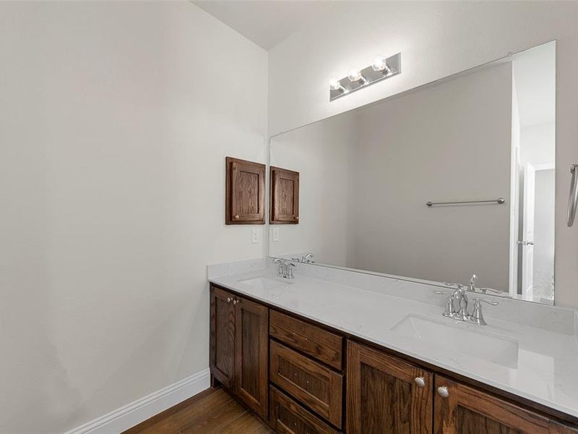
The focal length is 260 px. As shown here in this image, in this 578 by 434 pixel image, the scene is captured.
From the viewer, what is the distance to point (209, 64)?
6.36ft

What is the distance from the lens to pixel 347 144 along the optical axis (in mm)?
1803

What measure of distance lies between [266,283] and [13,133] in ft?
5.33

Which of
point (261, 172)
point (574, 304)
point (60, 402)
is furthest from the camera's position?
point (261, 172)

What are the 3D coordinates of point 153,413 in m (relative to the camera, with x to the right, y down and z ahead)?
(-0.85, 1.23, 1.64)

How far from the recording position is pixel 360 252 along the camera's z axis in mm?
1708

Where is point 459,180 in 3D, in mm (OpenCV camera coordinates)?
(851, -183, 1334)

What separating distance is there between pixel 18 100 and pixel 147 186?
66cm

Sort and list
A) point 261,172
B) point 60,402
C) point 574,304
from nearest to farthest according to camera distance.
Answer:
point 574,304, point 60,402, point 261,172

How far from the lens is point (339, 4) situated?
1.80 m

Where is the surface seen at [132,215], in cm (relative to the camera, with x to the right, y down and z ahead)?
(-94, -1, 157)

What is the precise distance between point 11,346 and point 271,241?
1.61m

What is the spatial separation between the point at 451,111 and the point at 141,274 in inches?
77.4

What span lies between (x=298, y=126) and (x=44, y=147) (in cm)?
156

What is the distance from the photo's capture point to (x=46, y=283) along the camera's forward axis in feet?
4.21

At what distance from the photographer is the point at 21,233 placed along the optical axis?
48.0 inches

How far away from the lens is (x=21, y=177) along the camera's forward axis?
1.22m

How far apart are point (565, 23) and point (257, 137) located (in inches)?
71.2

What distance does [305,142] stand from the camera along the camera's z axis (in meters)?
2.06

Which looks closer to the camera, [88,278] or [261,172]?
[88,278]

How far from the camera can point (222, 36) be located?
6.61 ft

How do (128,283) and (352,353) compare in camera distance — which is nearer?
(352,353)

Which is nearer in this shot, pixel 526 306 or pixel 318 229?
pixel 526 306
